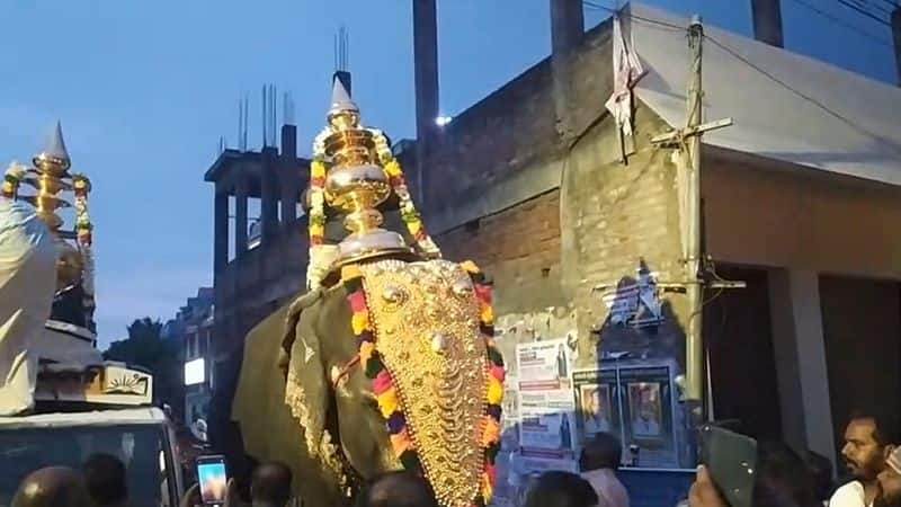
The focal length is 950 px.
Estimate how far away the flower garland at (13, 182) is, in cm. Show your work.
Edge pixels: (20, 163), (5, 196)
Real size ≈ 25.6 cm
Size in pixels = √((20 − 5)² + (196 − 163)²) = 36 px
Distance = focal length × real size ÷ size in pixels = 950 × 25.6 ÷ 36 = 675.6 cm
